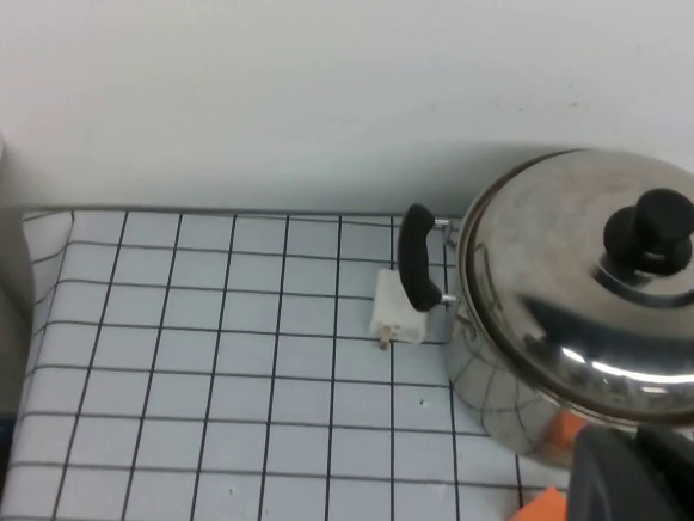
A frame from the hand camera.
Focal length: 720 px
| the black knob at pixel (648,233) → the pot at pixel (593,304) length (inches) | 2.1 |
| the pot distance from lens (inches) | 17.5 |
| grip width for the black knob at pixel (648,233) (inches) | 2.0 |
